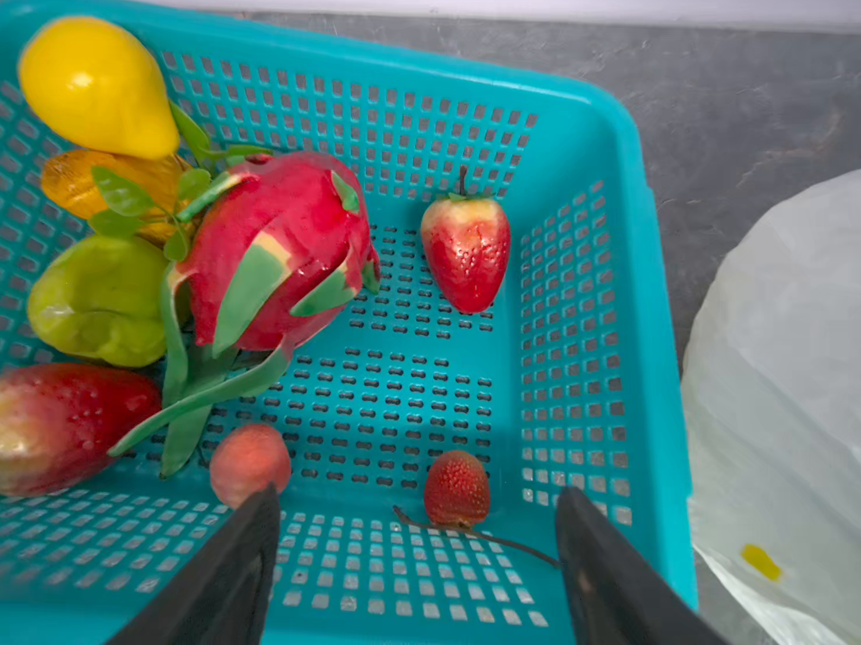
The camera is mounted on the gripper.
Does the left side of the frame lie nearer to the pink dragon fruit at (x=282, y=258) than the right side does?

yes

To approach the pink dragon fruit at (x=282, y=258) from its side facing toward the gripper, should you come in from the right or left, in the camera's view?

right

